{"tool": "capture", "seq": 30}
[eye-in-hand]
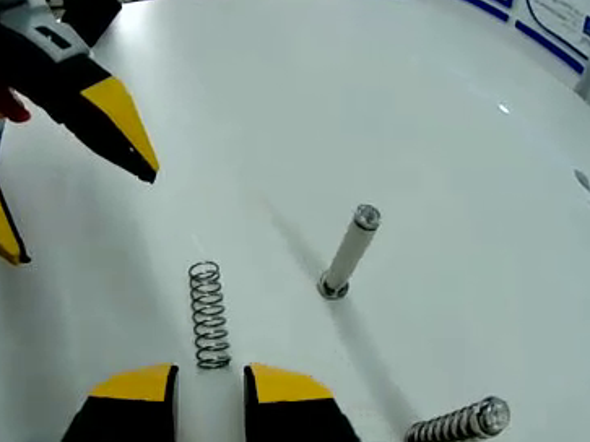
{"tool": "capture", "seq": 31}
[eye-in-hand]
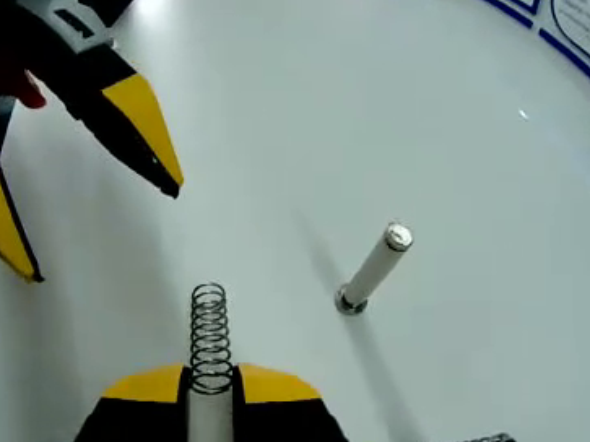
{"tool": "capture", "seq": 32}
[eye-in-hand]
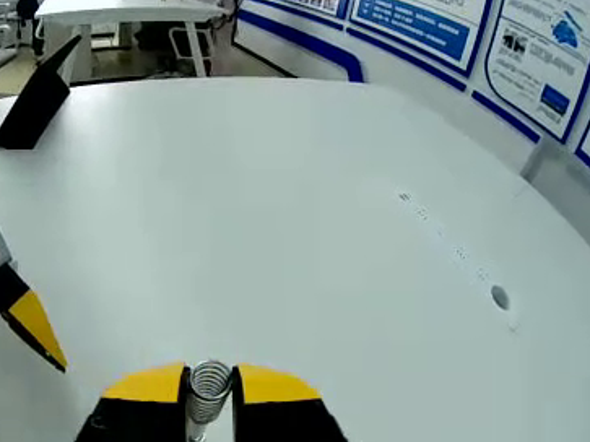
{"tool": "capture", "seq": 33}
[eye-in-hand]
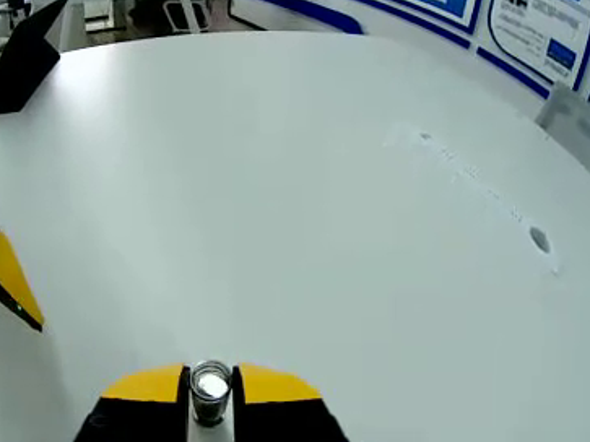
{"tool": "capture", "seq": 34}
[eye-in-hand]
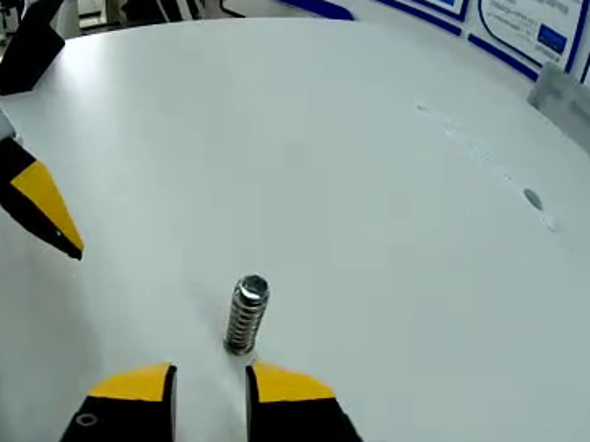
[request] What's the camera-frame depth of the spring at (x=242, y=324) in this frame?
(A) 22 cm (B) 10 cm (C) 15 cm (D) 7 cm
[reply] (C) 15 cm
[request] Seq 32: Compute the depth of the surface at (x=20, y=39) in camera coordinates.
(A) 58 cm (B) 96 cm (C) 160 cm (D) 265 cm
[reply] (D) 265 cm
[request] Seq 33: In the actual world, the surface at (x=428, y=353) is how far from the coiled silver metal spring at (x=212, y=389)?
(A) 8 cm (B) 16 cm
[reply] (B) 16 cm
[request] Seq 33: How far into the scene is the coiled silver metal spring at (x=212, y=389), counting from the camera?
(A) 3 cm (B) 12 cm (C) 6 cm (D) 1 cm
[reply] (B) 12 cm
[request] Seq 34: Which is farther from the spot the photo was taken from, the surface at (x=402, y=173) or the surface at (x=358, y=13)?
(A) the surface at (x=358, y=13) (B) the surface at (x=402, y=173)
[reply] (A) the surface at (x=358, y=13)
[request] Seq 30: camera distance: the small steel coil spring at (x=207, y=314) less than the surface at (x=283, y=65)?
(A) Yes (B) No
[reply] (A) Yes
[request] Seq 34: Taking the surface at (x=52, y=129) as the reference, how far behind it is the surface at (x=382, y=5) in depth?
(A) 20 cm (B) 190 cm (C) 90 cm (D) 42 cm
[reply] (B) 190 cm
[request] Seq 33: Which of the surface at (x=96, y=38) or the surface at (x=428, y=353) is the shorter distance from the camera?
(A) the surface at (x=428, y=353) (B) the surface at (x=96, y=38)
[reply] (A) the surface at (x=428, y=353)
